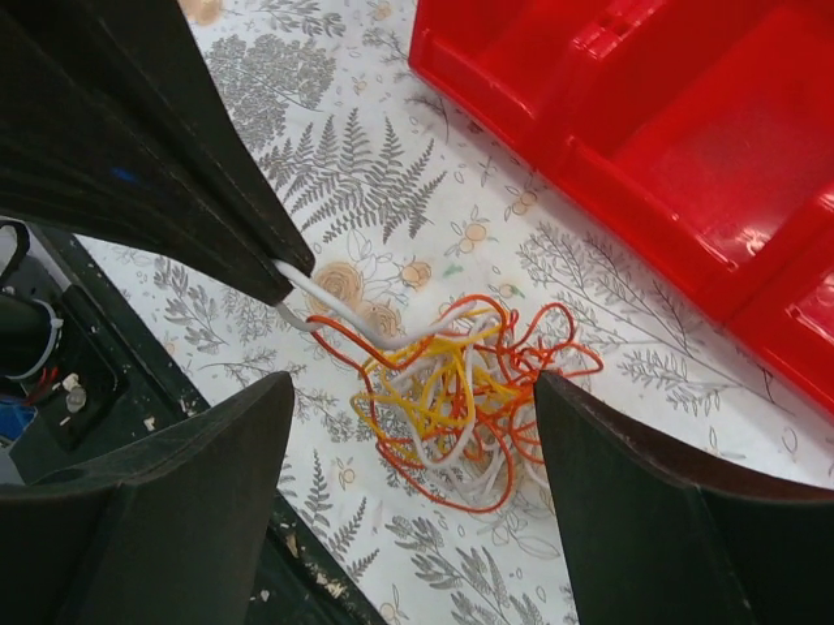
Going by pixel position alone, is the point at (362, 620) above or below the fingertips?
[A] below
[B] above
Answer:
A
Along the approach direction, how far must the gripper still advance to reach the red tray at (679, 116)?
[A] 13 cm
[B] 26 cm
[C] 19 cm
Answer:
C
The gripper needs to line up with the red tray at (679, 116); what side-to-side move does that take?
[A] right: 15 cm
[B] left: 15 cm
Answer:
A
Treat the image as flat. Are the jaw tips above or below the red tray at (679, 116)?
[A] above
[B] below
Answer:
B
